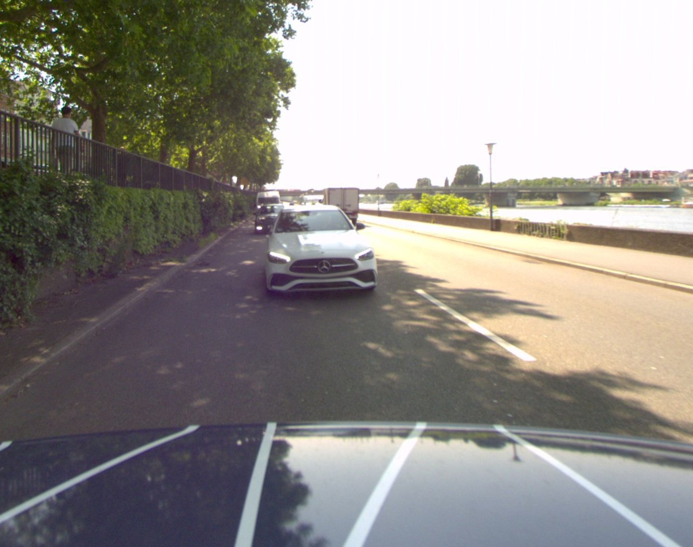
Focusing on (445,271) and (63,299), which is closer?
(63,299)

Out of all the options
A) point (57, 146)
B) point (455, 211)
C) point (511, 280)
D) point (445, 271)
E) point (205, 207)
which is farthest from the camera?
point (455, 211)

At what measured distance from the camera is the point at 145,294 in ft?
24.4

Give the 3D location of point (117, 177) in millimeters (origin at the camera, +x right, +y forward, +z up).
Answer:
(-5384, 9405, 2189)

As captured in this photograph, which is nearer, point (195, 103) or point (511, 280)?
point (511, 280)

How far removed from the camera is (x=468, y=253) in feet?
48.7

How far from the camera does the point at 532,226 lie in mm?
18240

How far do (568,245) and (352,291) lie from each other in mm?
11246

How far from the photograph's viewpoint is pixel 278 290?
24.1 feet

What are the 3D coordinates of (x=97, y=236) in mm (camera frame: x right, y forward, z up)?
(-4343, 7075, 597)

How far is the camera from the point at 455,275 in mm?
10298

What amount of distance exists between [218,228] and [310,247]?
45.4 feet

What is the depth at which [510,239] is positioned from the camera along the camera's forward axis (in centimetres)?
1848

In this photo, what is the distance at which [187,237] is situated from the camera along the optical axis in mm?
16144

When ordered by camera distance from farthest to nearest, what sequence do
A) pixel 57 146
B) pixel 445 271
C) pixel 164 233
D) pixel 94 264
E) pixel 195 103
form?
pixel 195 103 > pixel 164 233 > pixel 445 271 > pixel 94 264 > pixel 57 146

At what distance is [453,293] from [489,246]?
8.41 m

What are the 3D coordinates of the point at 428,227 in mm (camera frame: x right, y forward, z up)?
(4297, 25623, 2655)

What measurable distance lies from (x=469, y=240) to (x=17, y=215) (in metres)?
16.2

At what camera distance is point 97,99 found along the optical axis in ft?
49.7

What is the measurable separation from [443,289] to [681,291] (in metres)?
3.95

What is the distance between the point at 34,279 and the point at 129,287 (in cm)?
307

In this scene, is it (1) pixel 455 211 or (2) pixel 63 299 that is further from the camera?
(1) pixel 455 211

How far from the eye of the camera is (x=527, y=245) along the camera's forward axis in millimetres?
15939
